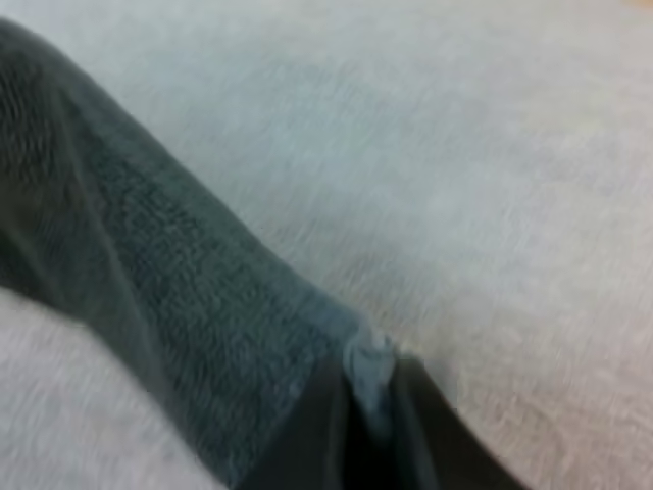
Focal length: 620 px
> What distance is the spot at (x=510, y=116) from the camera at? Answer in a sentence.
The distance from the camera to the spot at (x=510, y=116) comes out to 50.3 centimetres.
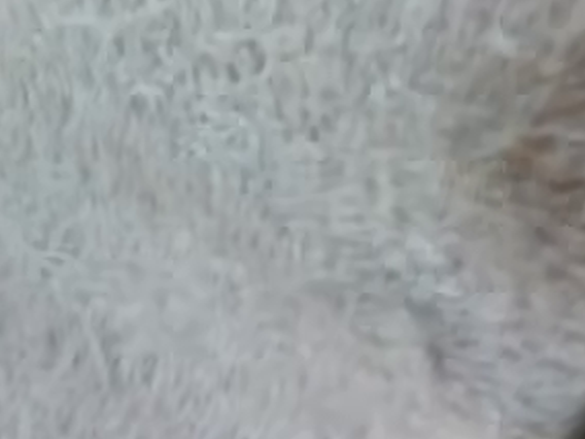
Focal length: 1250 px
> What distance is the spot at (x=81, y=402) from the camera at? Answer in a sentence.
The distance from the camera to the spot at (x=81, y=402) comes out to 27.3 centimetres.
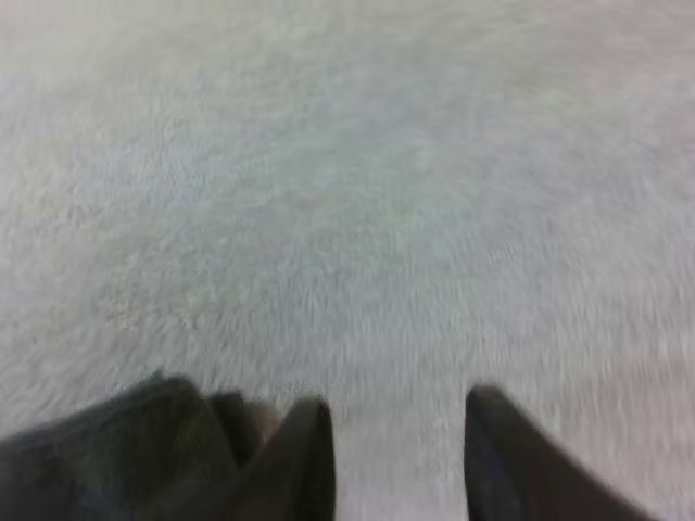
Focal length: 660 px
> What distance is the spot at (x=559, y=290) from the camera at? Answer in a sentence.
The distance from the camera to the spot at (x=559, y=290) comes out to 32.9 centimetres.
